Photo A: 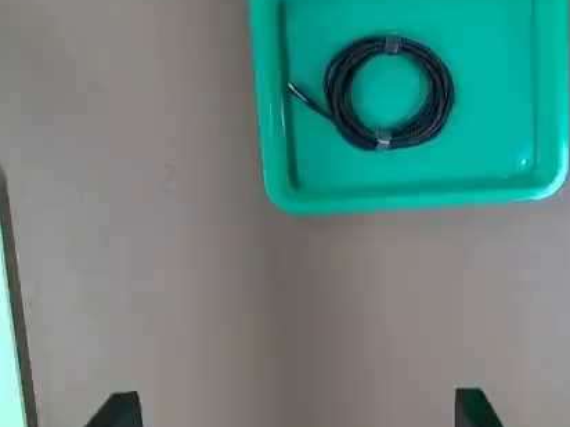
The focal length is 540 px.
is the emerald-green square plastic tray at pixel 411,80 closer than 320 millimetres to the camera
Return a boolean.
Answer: False
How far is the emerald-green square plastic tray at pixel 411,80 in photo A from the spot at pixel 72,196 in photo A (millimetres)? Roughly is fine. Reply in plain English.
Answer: The 3D distance between the emerald-green square plastic tray at pixel 411,80 in photo A and the spot at pixel 72,196 in photo A comes to 417 millimetres.
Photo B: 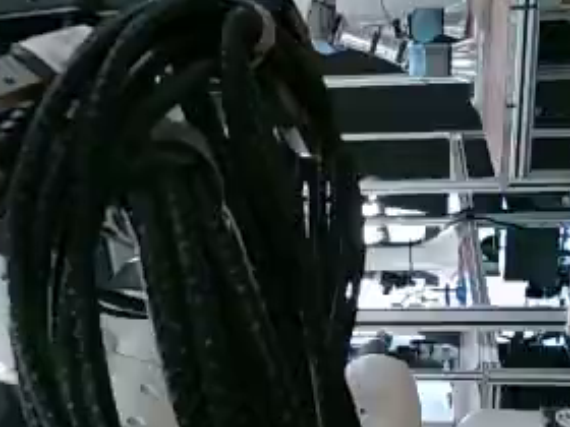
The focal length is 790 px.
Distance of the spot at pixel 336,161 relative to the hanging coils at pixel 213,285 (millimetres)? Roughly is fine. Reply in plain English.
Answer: A string stretched from the hanging coils at pixel 213,285 to the spot at pixel 336,161 would measure 63 millimetres.
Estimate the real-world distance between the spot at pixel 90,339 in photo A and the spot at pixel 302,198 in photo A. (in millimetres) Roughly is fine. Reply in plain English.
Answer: The actual distance between the spot at pixel 90,339 in photo A and the spot at pixel 302,198 in photo A is close to 320 millimetres.
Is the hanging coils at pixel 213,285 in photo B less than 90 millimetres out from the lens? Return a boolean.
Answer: False
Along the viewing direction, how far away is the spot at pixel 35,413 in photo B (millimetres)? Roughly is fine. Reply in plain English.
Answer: Relative to the camera, the spot at pixel 35,413 in photo B sits at a depth of 175 millimetres.
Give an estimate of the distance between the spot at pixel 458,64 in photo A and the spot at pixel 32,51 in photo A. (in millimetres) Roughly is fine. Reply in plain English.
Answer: Straight-line distance, the spot at pixel 458,64 in photo A to the spot at pixel 32,51 in photo A: 482 millimetres.
